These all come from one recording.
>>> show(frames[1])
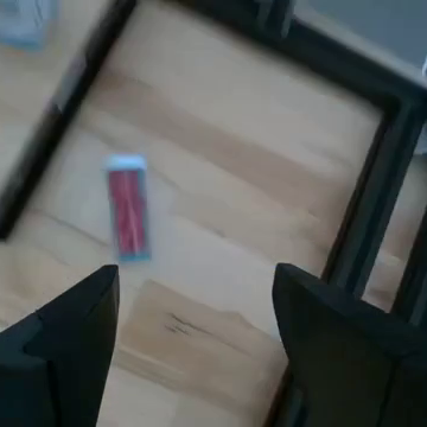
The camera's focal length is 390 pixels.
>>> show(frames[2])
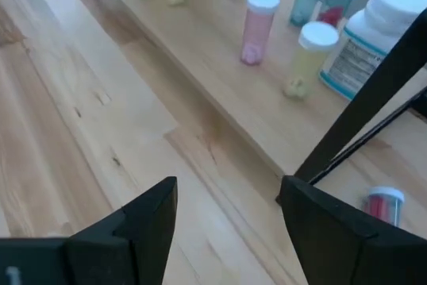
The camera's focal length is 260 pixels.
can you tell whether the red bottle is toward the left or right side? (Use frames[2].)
Right.
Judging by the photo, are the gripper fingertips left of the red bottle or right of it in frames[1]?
Right.
